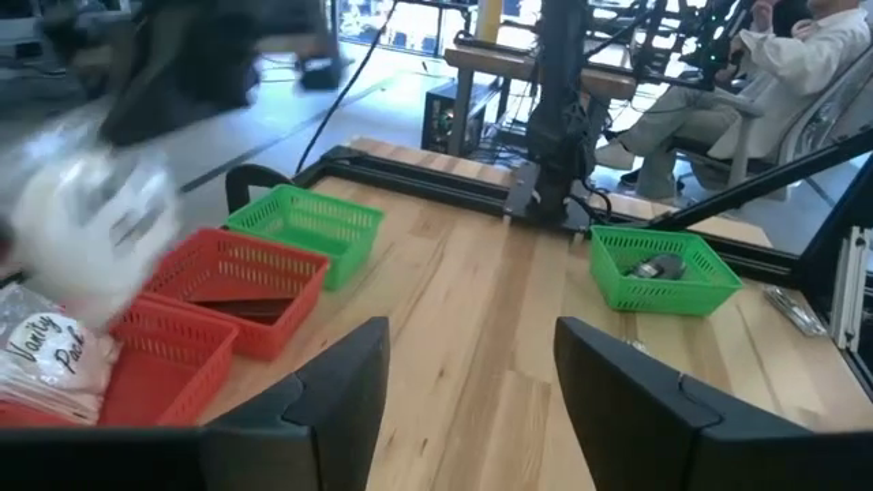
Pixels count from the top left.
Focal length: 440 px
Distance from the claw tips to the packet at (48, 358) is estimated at 361 mm.
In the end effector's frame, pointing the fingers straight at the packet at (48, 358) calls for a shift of 292 mm left and 125 mm down.
